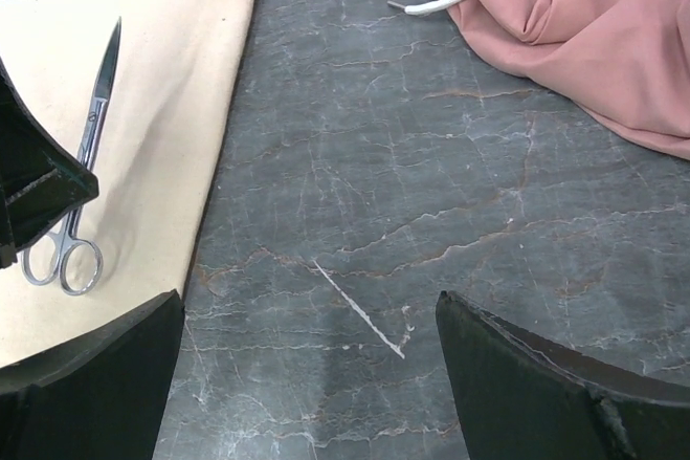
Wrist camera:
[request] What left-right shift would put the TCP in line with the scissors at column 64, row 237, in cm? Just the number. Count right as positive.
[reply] -15.1
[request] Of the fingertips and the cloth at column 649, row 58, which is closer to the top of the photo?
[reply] the cloth at column 649, row 58
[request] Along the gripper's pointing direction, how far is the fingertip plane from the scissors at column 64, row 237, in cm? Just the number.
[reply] 9.9
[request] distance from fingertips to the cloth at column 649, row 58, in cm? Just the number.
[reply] 20.1
